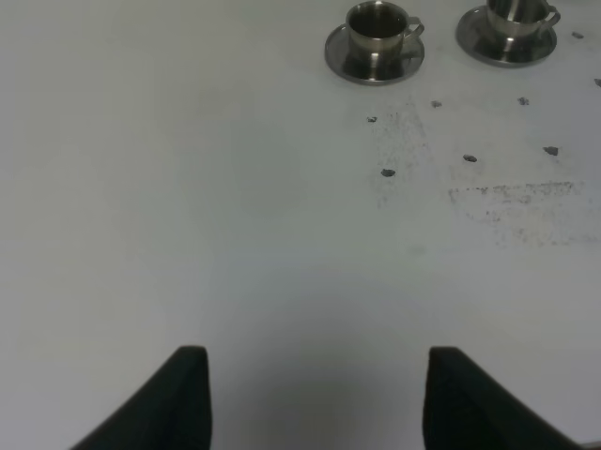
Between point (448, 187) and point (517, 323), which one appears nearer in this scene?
point (517, 323)

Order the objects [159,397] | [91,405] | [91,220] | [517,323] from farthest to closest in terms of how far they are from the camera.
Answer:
[91,220], [517,323], [91,405], [159,397]

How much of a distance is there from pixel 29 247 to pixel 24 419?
13.2 cm

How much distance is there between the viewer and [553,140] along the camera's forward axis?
0.486 m

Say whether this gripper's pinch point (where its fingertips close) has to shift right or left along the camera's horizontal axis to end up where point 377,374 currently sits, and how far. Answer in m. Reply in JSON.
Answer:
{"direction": "right", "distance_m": 0.042}

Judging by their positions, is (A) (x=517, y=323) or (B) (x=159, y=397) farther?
(A) (x=517, y=323)

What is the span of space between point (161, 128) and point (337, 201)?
0.564 feet

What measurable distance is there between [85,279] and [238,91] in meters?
0.223

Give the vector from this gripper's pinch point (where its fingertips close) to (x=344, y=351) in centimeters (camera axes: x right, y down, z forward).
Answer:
(2.2, 5.0, 24.9)

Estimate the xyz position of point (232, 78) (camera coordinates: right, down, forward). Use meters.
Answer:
(-0.069, -0.142, 0.538)

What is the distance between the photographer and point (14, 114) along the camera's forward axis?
0.512m

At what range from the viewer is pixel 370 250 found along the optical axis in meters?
0.420

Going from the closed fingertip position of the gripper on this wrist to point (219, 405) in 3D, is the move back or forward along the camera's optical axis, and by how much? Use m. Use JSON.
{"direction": "forward", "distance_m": 0.228}

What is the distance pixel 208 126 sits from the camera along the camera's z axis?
0.500m

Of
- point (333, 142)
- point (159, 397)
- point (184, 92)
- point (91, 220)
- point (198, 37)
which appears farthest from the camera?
point (198, 37)

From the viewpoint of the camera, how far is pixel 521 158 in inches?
18.63

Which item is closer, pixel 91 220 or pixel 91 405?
pixel 91 405

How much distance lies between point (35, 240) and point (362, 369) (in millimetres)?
260

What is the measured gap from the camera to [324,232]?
0.430 m

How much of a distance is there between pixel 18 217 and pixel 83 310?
107 millimetres

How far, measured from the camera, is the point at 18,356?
373 mm

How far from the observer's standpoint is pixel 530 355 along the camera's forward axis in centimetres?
36.9

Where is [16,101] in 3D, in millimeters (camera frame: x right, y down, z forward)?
(-263, -115, 522)

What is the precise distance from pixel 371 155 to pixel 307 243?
10.5cm

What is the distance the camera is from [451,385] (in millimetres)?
104

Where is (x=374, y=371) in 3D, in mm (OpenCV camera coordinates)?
(44, 91, 364)

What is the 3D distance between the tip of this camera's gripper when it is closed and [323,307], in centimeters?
26.9
